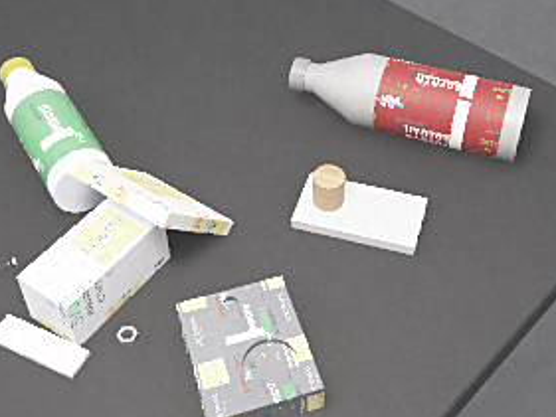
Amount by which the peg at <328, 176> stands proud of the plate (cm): 2.8cm
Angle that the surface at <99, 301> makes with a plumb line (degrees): 0 degrees
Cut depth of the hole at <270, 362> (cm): 0.5cm
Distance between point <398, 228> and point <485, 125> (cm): 11.4cm
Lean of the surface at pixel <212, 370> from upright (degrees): 90 degrees
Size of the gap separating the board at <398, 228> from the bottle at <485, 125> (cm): 5.7cm
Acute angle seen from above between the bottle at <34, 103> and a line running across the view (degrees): 59 degrees
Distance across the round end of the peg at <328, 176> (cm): 2.6cm
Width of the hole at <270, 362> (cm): 3.8cm
